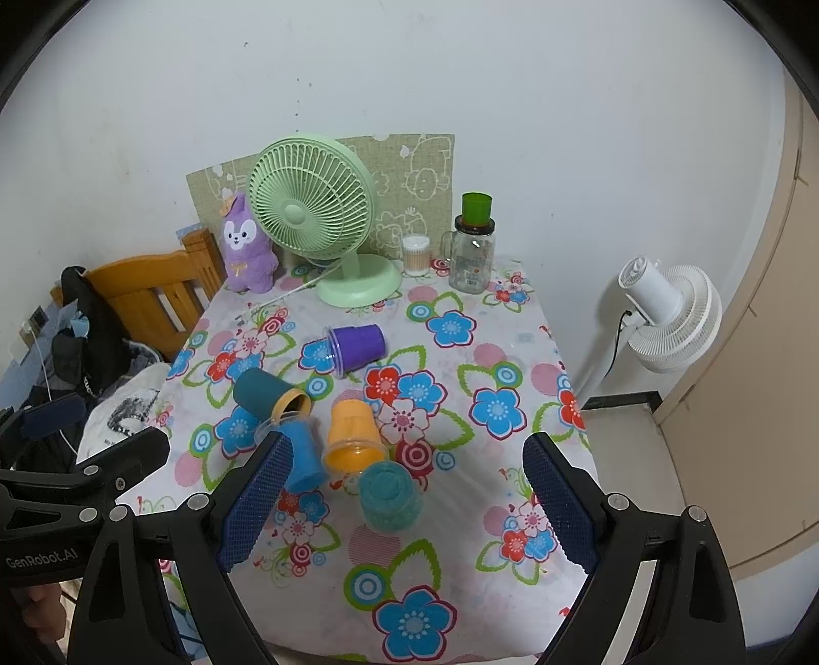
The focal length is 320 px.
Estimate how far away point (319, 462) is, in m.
0.336
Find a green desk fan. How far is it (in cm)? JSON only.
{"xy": [311, 192], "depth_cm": 37.2}
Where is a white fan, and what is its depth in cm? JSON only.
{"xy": [672, 345], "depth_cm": 50.8}
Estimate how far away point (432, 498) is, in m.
0.338
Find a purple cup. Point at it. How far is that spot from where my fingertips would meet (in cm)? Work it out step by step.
Where the fingertips would meet: pixel (409, 436), depth ≈ 12.9 cm
Purple cup: pixel (357, 347), depth ≈ 43.8 cm
Ahead = object depth − fingertip depth = 43.8 − 12.9 = 30.9 cm
Right of the fingertips ≈ -7.1 cm
Down from the fingertips ≈ -4.0 cm
Straight-line distance = √(ahead² + right² + down²) = √(30.9² + (-7.1)² + (-4.0)²) = 32.0 cm
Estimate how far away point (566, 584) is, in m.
0.245
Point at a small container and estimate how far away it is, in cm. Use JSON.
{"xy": [388, 490], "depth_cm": 27.3}
